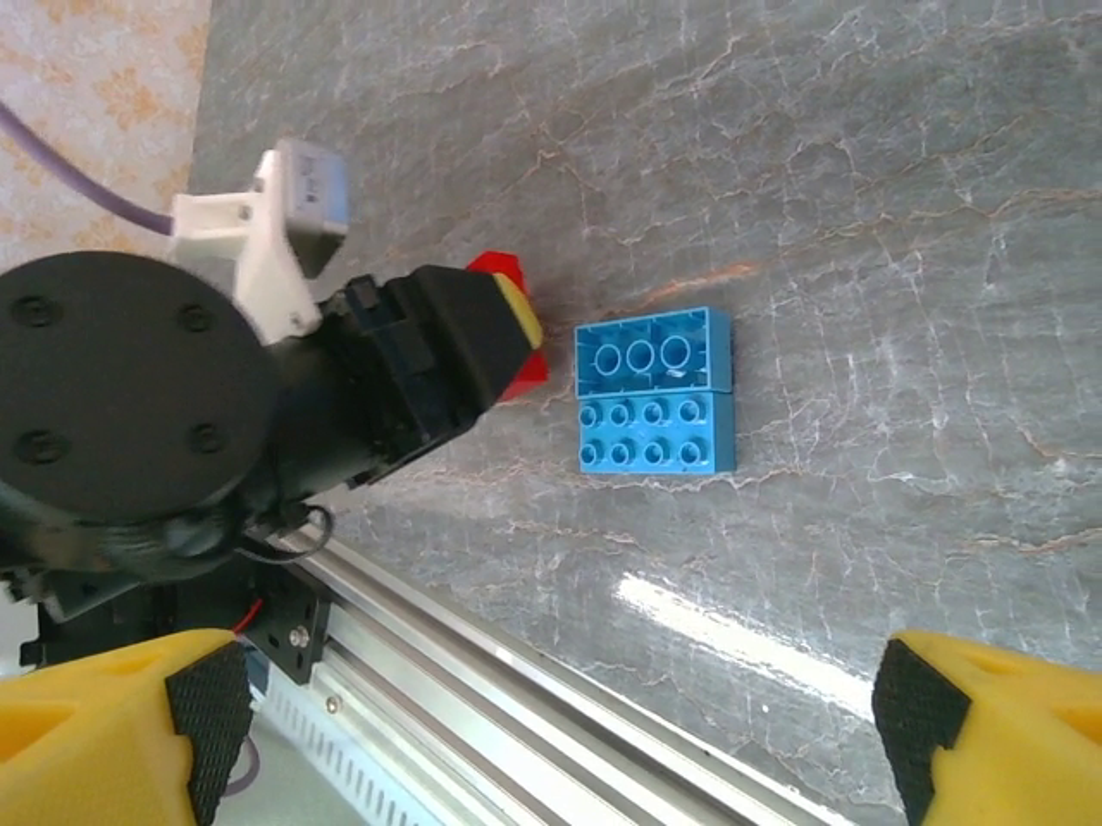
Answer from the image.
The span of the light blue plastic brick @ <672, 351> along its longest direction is 67 millimeters.
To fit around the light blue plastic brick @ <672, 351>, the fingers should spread 31 millimeters.
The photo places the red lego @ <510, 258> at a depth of 321 millimeters.
